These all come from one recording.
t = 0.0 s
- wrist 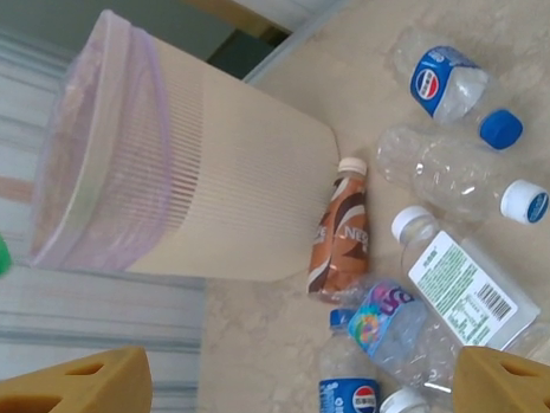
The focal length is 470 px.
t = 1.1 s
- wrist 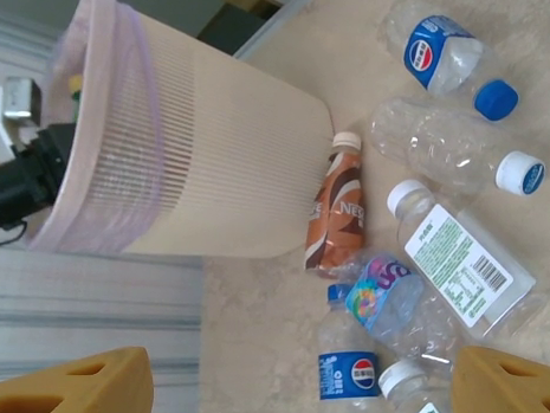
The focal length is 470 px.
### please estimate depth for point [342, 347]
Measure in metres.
Estimated at 0.447 m.

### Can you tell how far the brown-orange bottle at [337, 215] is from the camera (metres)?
Approximately 0.486 m.

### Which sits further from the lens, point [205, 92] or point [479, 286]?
Point [205, 92], by depth.

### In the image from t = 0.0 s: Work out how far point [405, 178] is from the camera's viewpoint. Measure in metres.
The depth is 0.424 m.

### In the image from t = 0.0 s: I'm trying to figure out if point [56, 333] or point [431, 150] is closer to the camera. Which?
Closer: point [431, 150]

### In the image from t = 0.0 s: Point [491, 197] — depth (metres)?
Close to 0.360 m.

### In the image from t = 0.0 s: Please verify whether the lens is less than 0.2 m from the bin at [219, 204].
No.

